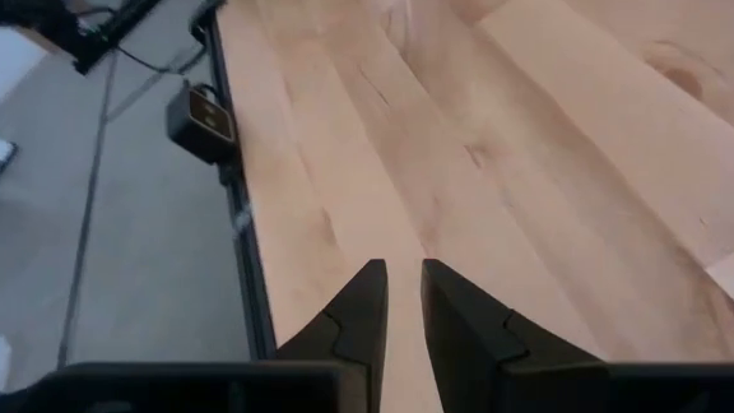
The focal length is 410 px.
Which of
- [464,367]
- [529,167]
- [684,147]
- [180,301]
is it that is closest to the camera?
[464,367]

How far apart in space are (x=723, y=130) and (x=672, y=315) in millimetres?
81

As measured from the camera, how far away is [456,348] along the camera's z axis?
0.076 metres

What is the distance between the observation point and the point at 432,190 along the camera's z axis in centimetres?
22.7

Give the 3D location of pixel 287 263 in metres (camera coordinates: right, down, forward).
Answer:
(-0.049, 0.035, 0.258)

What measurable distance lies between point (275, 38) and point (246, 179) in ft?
0.518

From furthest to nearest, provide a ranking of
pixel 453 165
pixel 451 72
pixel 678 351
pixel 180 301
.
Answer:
1. pixel 180 301
2. pixel 451 72
3. pixel 453 165
4. pixel 678 351

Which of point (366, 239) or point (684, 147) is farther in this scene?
point (366, 239)

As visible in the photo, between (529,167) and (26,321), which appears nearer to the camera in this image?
(529,167)

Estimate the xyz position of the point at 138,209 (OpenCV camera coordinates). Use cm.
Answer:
(-117.3, 1.6, 212.3)

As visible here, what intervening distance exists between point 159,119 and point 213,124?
2.444 meters

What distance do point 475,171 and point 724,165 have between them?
102 mm

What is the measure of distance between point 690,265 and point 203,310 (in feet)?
5.251

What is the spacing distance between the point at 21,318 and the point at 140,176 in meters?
1.016

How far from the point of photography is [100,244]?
2.176 m

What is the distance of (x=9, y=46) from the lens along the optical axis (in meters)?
3.944

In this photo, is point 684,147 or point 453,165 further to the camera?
point 453,165

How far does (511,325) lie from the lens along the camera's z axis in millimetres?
69

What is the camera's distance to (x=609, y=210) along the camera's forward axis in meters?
0.176

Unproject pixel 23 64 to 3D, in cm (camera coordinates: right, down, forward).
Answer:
(-336.4, -139.4, 403.6)

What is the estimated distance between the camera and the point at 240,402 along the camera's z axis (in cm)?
3.4

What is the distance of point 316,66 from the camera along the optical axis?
33.8cm

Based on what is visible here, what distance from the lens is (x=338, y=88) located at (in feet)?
1.017
